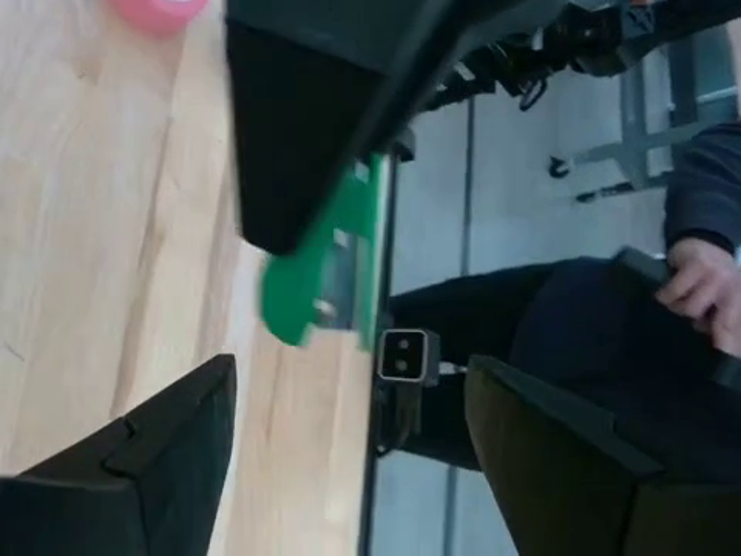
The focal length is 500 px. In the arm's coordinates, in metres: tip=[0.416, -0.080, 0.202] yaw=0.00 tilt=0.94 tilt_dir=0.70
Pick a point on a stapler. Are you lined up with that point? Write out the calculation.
Stapler: at (320, 278)
Spot straight below the gripper: (29, 379)
Offset right in the image ≈ -0.017 m (measured in the arm's xy plane; from this camera angle, the point appears right of the landing spot)
Offset up in the image ≈ 0.016 m
Image right, in the arm's axes = (cos(yaw), sin(yaw)) = (cos(0.00), sin(0.00)) = (1.000, 0.000)
Image up, in the arm's axes = (-sin(yaw), cos(yaw)) = (0.000, 1.000)
Move = offset right * image right + offset up * image up = -0.017 * (1.000, 0.000) + 0.016 * (0.000, 1.000) = (-0.017, 0.016) m
Target = tip + move = (0.416, -0.080) + (-0.017, 0.016) = (0.399, -0.064) m
Length of the move = sqrt((-0.017)^2 + 0.016^2) = 0.023 m
Lined up (within 0.02 m)? 0.023 >= 0.02, so no
